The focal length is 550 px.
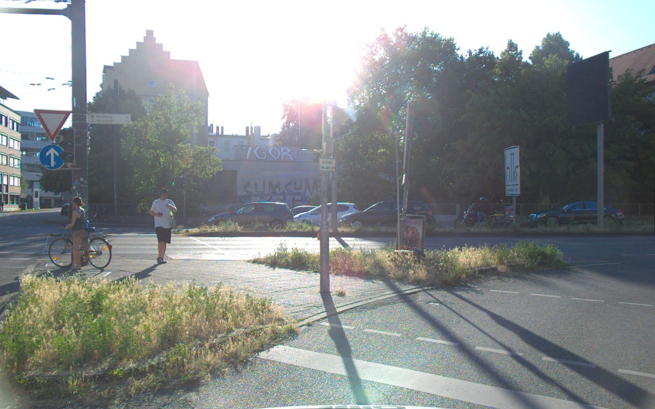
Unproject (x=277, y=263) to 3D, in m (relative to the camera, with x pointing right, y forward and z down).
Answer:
(-1.37, 13.61, 1.48)

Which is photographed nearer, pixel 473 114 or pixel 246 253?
pixel 246 253

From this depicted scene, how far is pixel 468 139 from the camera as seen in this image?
41.2m

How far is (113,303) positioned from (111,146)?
4178cm

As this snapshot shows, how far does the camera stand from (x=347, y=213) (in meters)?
29.7

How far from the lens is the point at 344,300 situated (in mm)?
8608

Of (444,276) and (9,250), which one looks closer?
(444,276)

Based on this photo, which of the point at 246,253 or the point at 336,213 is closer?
the point at 246,253

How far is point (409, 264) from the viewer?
11797mm

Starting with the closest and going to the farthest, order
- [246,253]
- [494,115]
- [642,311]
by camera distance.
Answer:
1. [642,311]
2. [246,253]
3. [494,115]

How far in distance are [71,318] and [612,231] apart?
2262 cm

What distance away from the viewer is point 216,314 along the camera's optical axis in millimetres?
6622

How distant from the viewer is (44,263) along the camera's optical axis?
13.7 m

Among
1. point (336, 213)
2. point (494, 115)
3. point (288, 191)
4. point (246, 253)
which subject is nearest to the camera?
point (246, 253)

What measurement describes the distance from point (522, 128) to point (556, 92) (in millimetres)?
3173

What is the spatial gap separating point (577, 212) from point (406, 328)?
26118mm

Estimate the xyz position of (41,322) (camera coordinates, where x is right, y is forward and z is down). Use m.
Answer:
(-3.00, 5.68, 1.20)

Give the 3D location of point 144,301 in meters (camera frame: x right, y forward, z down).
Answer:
(-2.49, 7.29, 1.26)

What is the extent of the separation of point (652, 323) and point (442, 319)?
280cm

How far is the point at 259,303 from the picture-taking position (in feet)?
24.7

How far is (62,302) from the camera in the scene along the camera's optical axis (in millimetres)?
6999

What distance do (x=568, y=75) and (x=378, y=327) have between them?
22.2 m

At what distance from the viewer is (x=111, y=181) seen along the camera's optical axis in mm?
44789
